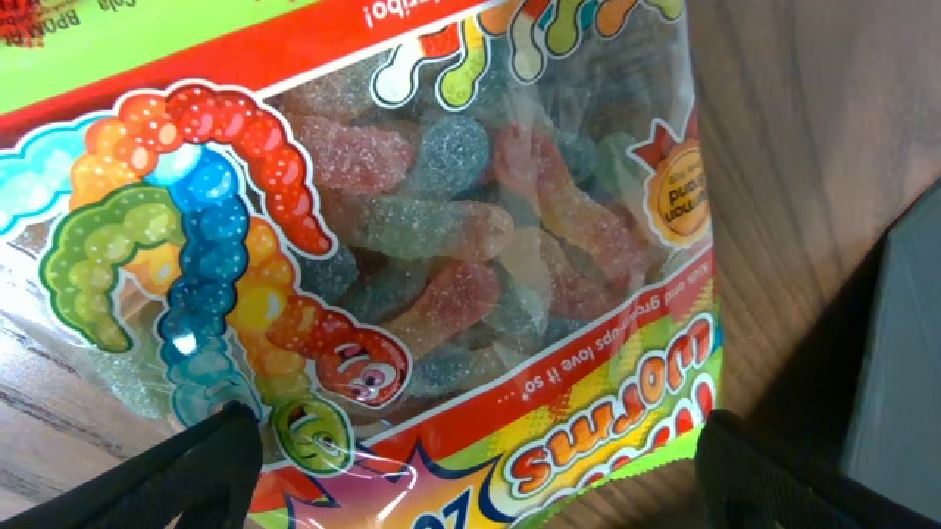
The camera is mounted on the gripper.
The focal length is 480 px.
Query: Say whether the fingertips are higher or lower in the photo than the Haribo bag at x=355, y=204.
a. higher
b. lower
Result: b
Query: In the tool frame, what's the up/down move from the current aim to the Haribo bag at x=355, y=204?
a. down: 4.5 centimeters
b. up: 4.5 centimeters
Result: b
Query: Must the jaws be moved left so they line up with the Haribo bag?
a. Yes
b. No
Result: a
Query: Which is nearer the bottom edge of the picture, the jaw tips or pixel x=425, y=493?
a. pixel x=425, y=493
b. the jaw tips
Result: a
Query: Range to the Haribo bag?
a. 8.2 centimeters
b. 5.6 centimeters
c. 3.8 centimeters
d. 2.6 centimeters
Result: a
